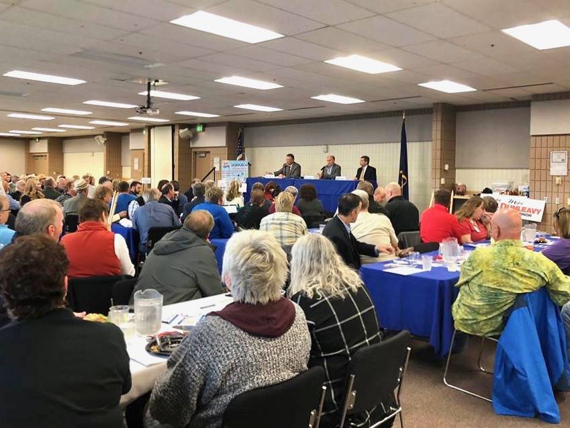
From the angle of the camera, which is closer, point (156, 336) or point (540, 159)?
point (156, 336)

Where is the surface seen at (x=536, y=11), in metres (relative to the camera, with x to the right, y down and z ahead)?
(2.40, -1.92, 4.91)

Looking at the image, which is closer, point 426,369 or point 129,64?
point 426,369

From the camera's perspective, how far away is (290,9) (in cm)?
493

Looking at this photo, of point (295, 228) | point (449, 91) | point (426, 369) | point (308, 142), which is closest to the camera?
point (426, 369)

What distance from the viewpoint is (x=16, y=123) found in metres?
16.9

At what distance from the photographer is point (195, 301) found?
303 centimetres

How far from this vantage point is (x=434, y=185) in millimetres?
11301

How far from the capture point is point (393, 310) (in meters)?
4.04

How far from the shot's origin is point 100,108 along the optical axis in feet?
41.9

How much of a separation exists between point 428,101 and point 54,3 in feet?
25.6

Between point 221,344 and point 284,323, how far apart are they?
0.25 meters

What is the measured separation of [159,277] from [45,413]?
1824 millimetres

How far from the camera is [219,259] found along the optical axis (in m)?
5.78

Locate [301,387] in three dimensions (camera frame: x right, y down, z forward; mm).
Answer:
(57, 584, 1745)

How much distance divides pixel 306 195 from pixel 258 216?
1465 millimetres

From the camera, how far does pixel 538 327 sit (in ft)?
11.2

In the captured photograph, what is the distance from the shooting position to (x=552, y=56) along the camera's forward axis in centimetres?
669

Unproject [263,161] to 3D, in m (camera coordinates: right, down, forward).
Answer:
(-0.64, -1.55, 15.37)

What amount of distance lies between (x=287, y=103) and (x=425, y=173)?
3582 millimetres

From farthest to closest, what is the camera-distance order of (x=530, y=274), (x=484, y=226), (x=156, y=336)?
(x=484, y=226)
(x=530, y=274)
(x=156, y=336)

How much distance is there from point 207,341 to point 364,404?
0.80 meters

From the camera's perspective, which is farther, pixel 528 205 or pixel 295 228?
pixel 528 205
